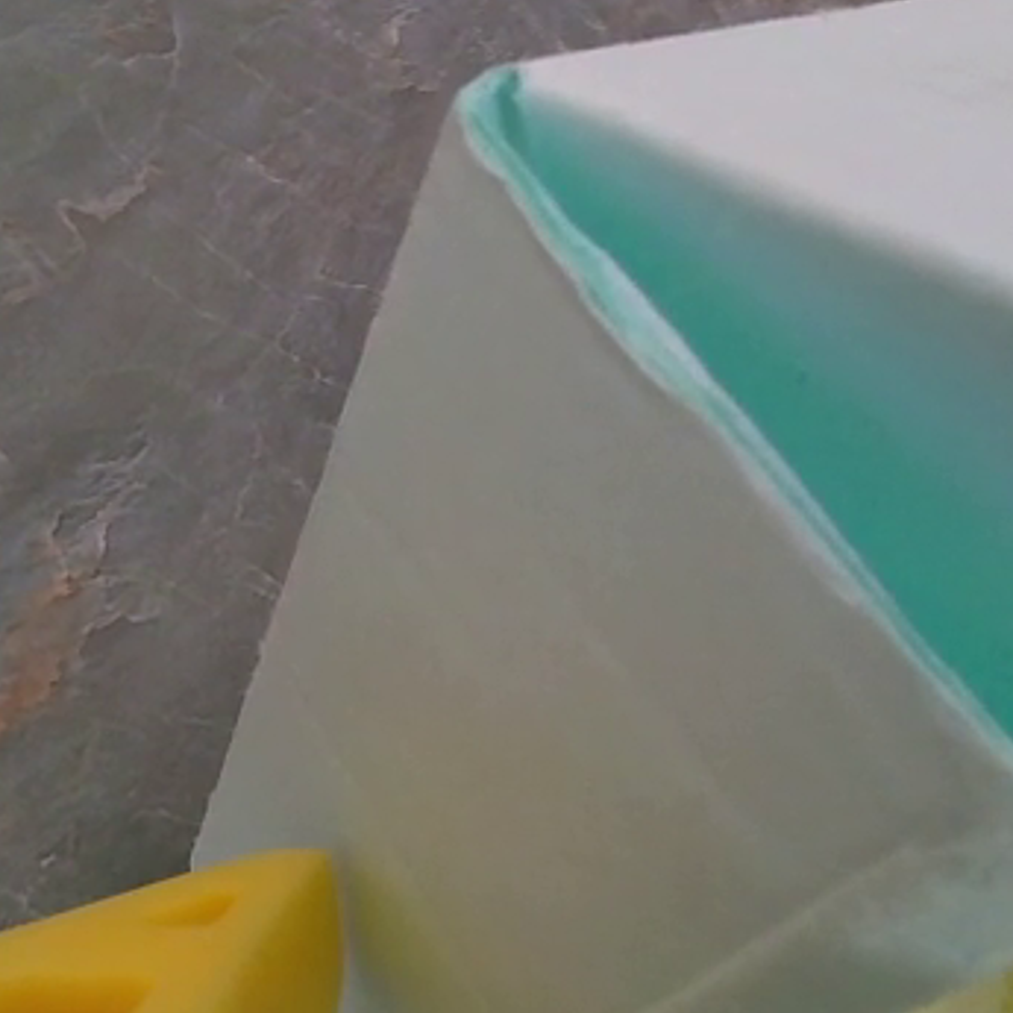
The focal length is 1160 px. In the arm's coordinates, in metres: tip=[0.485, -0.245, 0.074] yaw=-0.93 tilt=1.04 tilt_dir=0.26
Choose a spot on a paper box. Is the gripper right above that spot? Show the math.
Paper box: at (644, 741)
Spot straight below the gripper: (367, 956)
Offset right in the image ≈ -0.020 m, after correcting for the viewing angle (in raw pixels, the point is right of the landing spot)
Offset up in the image ≈ 0.003 m
Image right, in the arm's axes = (cos(yaw), sin(yaw)) = (cos(-0.93), sin(-0.93)) = (0.598, -0.802)
Image up, in the arm's axes = (-sin(yaw), cos(yaw)) = (0.802, 0.598)
Move = offset right × image right + offset up × image up = -0.020 × (0.598, -0.802) + 0.003 × (0.802, 0.598) = (-0.010, 0.018) m
Target = tip + move = (0.485, -0.245) + (-0.010, 0.018) = (0.475, -0.227) m
Distance to move = √((-0.010)² + 0.018²) = 0.021 m
Lined up (within 0.02 m)? 0.021 ≥ 0.02, so no
